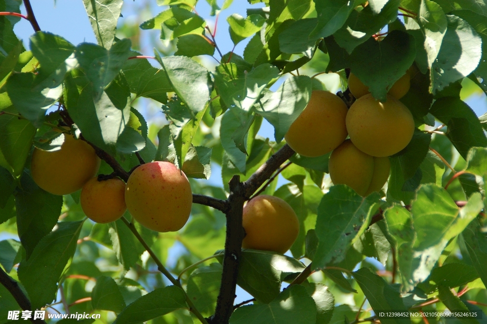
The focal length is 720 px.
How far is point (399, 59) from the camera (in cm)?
45.1
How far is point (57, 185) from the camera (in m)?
0.482
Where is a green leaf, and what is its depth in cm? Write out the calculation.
Pixel: (48, 263)
Endpoints: (32, 308), (71, 222)
Size in pixels = sqrt((71 - 32)^2 + (308 - 222)^2) = 94 px
Actual size: about 6.8 cm
Depth = focal length * actual size / size in pixels = 720 * 6.8 / 94 = 52.1 cm
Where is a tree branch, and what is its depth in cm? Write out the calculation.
Pixel: (231, 251)
Endpoints: (222, 323), (238, 176)
Size in pixels = sqrt((238 - 222)^2 + (323 - 176)^2) = 148 px
Actual size: about 10.7 cm
Depth = focal length * actual size / size in pixels = 720 * 10.7 / 148 = 52.1 cm
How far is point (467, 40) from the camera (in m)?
0.447
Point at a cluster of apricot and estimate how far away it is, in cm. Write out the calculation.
Pixel: (111, 193)
Endpoints: (32, 161), (189, 209)
Size in pixels = sqrt((189 - 32)^2 + (209 - 161)^2) = 164 px
Actual size: about 10.9 cm
Depth = focal length * actual size / size in pixels = 720 * 10.9 / 164 = 47.9 cm
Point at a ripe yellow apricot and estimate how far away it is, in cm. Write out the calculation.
Pixel: (159, 196)
Endpoints: (141, 165), (179, 229)
Size in pixels = sqrt((179 - 141)^2 + (229 - 165)^2) = 74 px
Actual size: about 4.8 cm
Depth = focal length * actual size / size in pixels = 720 * 4.8 / 74 = 46.7 cm
